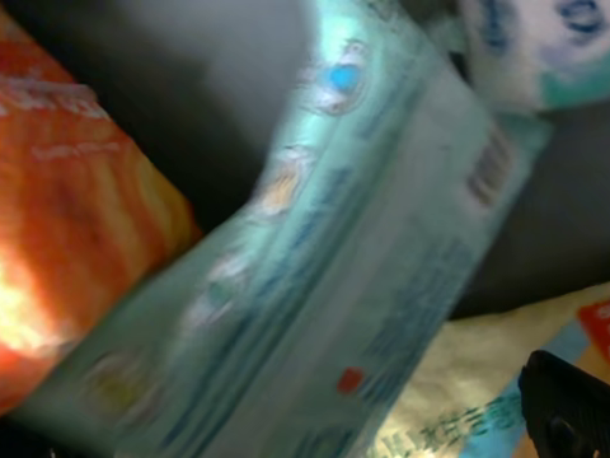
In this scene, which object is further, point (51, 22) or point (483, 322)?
point (483, 322)

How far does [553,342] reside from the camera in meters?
0.109

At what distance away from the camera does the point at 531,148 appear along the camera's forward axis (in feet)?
0.374

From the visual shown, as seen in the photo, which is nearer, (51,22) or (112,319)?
(112,319)

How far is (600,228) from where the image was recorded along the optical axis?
0.411ft

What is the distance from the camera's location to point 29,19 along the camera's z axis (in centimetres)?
9.6

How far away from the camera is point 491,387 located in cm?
10.6

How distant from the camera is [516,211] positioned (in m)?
0.120

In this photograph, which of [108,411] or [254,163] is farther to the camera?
[254,163]

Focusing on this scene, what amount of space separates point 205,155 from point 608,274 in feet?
0.426

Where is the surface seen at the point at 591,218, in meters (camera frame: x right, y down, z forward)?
(0.089, -0.003, 0.124)

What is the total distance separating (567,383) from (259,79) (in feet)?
0.307

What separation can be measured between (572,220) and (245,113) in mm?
103

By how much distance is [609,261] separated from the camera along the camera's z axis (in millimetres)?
128

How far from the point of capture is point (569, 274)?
127 mm

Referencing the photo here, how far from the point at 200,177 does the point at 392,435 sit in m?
0.082

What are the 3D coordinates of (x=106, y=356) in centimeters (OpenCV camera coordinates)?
(-3.4, 2.2, 7.2)
